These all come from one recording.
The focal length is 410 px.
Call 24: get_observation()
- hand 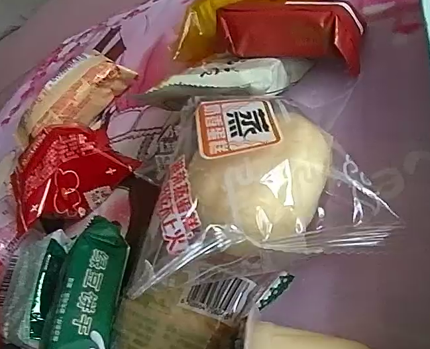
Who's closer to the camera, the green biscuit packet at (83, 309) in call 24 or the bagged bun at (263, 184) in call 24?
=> The bagged bun
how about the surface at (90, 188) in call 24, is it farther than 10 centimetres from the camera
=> Yes
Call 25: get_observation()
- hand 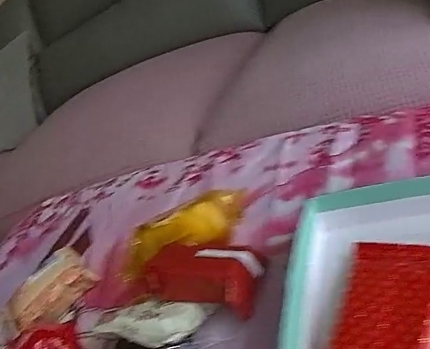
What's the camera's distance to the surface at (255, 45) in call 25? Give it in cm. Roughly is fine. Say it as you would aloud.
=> Ninety-two centimetres
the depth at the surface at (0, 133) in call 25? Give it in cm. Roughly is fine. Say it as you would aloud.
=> One hundred twenty-four centimetres
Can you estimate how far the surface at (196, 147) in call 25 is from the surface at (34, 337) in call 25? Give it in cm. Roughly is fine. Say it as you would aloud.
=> Thirty-six centimetres
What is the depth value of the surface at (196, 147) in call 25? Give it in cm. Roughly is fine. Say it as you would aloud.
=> Fifty-eight centimetres
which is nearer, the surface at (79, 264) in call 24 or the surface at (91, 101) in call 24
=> The surface at (79, 264) in call 24
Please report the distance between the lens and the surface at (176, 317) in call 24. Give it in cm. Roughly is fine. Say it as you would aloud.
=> Fourteen centimetres
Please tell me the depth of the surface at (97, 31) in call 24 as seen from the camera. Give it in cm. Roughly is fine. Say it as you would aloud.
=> Forty-six centimetres
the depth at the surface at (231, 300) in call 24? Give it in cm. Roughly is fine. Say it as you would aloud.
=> Fourteen centimetres
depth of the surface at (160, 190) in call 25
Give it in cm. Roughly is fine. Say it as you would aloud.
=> Forty-four centimetres
